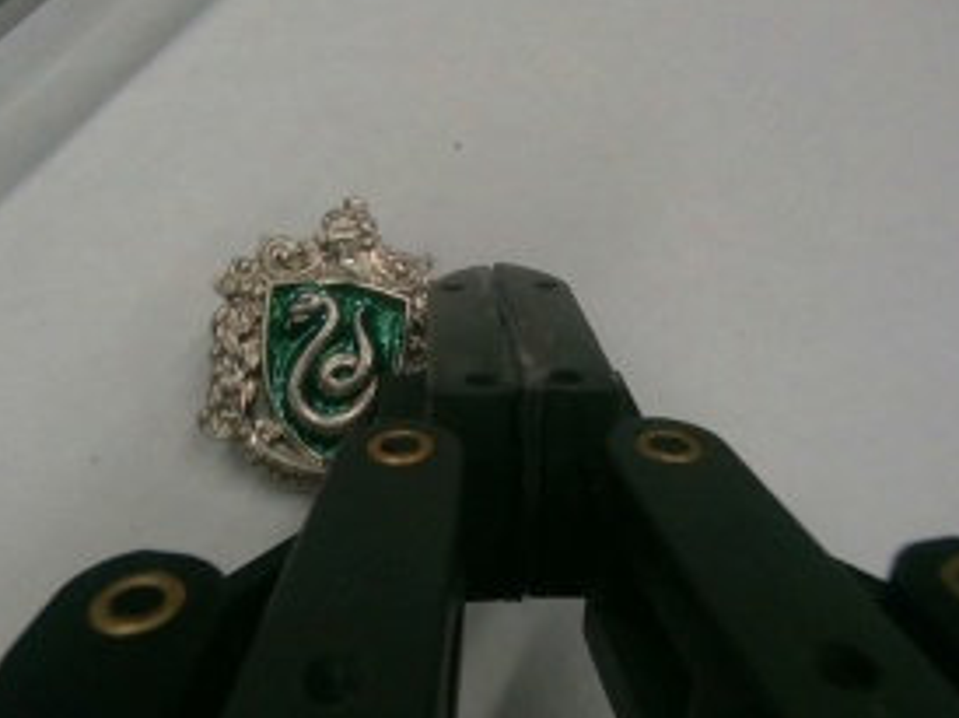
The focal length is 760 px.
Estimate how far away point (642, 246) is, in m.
0.12
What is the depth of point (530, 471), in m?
0.08
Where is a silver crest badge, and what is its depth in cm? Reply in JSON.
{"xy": [320, 320], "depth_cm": 10.0}
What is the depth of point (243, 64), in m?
0.14
